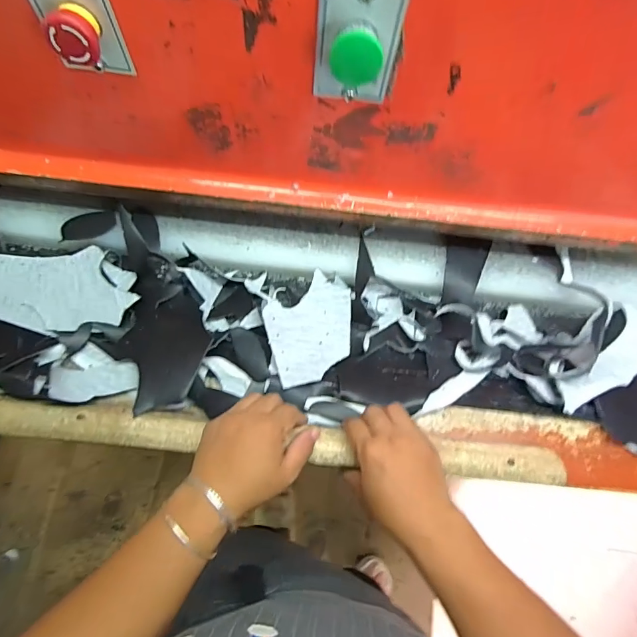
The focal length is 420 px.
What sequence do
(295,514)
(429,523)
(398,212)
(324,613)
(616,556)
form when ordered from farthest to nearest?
(616,556) → (295,514) → (398,212) → (429,523) → (324,613)

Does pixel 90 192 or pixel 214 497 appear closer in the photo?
pixel 214 497

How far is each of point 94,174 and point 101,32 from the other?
174 mm

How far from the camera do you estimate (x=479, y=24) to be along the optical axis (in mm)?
298

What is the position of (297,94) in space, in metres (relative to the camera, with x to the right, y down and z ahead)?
(-0.018, -0.194, 0.363)

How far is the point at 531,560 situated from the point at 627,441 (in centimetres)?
118.4

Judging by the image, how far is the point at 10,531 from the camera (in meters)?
1.116

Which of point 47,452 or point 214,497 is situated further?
point 47,452

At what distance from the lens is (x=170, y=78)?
0.359 metres

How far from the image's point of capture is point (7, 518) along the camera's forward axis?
1.120 m

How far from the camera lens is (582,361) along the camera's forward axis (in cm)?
48.8

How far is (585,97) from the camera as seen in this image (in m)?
0.346

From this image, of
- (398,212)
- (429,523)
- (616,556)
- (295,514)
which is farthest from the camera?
(616,556)

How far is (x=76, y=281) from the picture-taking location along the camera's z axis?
49.2 cm

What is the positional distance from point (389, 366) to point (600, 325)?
0.794 feet

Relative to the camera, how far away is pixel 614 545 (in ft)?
4.392

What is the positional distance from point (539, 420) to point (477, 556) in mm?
206

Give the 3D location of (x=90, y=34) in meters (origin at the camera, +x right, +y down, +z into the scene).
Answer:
(-0.168, -0.208, 0.306)

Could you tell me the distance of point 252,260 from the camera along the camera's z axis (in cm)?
51.0

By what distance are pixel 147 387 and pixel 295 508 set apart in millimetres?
915

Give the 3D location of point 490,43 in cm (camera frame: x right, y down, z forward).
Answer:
(12.5, -20.0, 30.9)

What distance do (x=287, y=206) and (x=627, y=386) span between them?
44.1cm

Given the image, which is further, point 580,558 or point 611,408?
point 580,558
